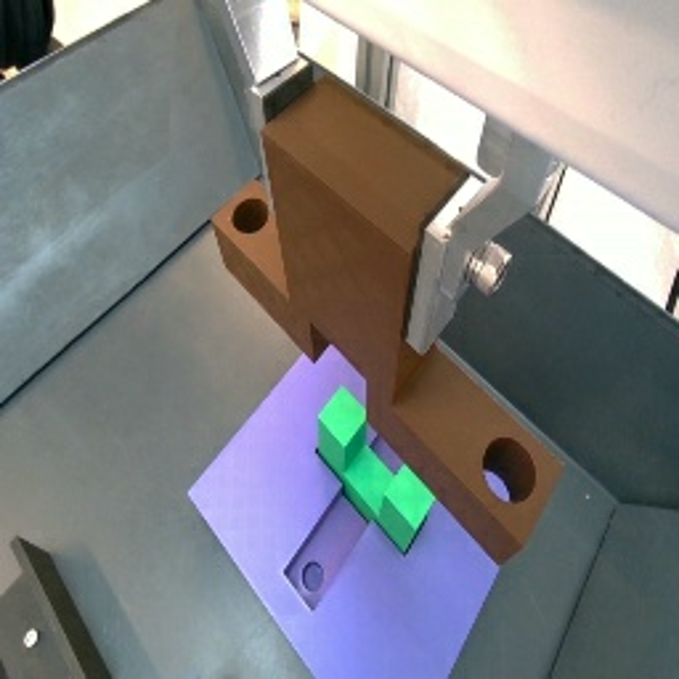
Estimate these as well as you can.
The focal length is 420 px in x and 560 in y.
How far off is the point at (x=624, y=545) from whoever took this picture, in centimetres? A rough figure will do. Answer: 38 centimetres.
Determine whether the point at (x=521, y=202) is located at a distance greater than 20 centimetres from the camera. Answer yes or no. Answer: No.
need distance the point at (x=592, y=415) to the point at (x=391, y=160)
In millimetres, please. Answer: 379 millimetres.
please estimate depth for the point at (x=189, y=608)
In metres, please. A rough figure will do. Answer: 0.37 metres.
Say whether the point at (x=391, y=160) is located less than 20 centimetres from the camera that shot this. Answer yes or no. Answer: Yes.
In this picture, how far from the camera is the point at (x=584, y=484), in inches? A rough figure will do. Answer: 17 inches.
